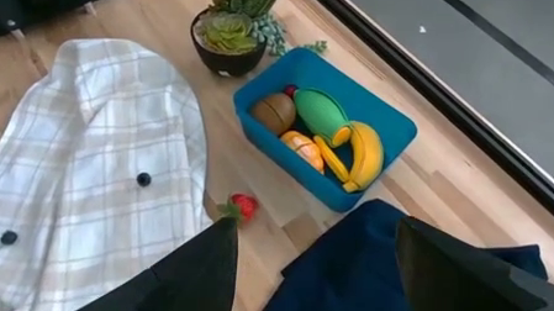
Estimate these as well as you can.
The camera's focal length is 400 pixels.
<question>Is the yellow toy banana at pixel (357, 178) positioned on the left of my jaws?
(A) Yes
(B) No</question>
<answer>B</answer>
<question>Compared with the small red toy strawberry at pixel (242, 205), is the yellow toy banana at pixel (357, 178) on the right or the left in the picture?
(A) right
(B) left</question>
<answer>A</answer>
